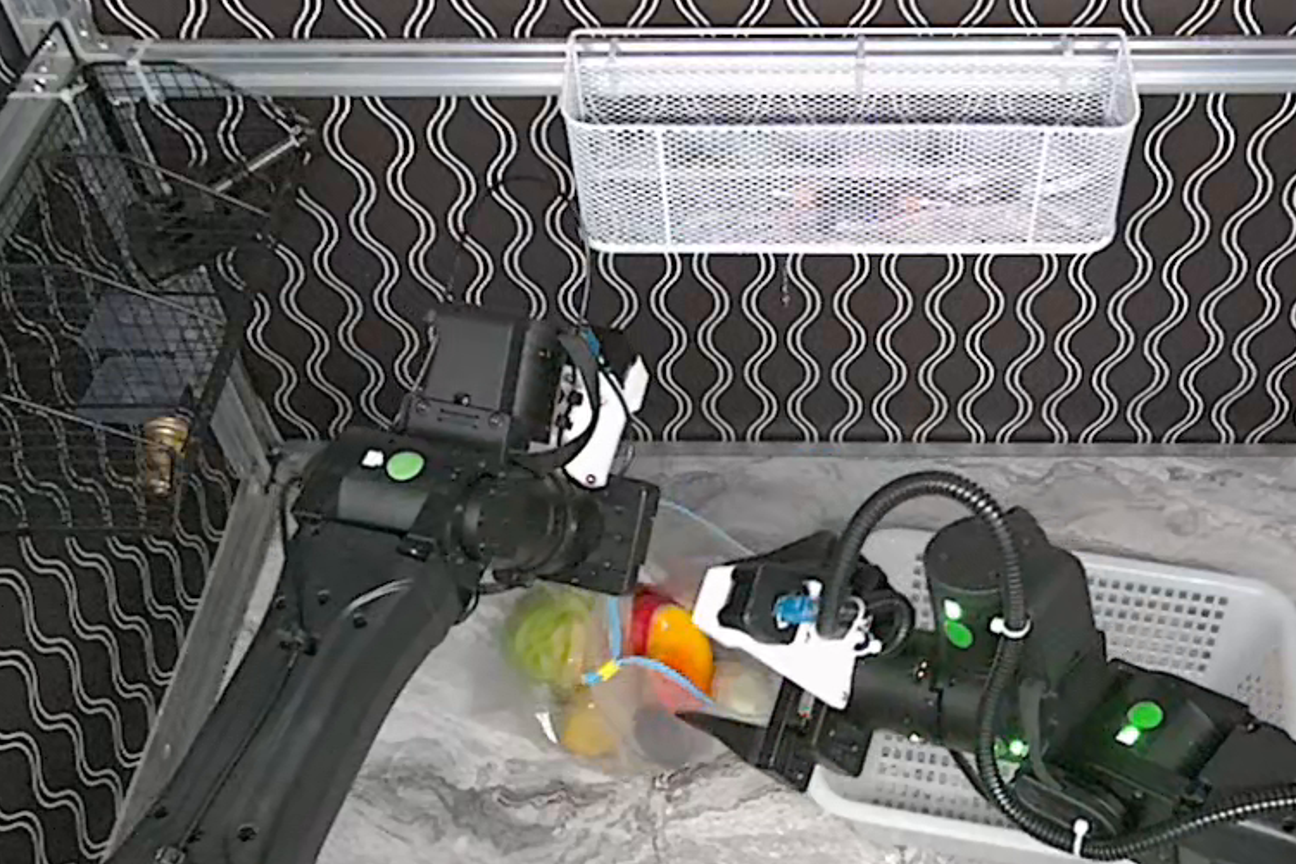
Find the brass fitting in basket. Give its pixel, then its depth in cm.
(163, 435), 82.9 cm
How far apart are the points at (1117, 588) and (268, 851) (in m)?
0.71
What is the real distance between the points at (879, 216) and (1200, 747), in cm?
50.2
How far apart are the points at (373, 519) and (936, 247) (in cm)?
52.8
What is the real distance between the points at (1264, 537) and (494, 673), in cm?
69.0
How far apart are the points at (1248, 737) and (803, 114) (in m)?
0.35
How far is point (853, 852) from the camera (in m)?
0.97
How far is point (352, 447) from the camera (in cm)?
55.9
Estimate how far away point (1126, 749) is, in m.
0.57
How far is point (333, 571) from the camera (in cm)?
52.5
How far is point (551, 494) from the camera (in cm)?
67.3
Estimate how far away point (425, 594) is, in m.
0.53
